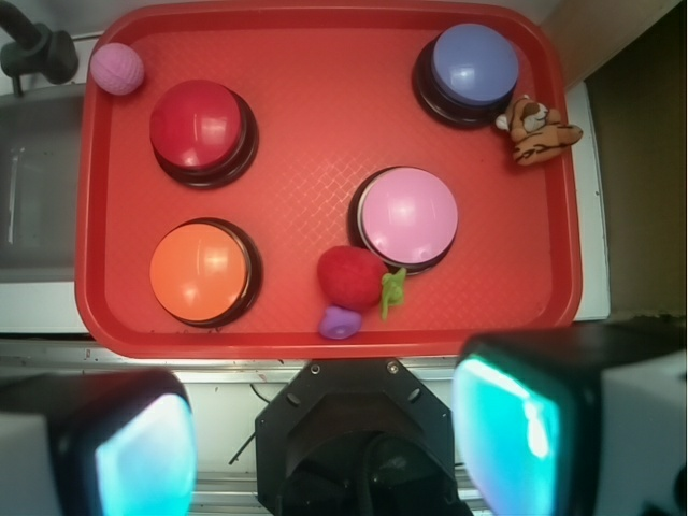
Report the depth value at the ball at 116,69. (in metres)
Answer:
Close to 0.262 m.
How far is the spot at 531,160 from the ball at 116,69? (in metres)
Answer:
~0.337 m
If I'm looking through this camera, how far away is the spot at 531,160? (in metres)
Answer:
Approximately 0.279 m.
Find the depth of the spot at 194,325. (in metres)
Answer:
The depth is 0.270 m.
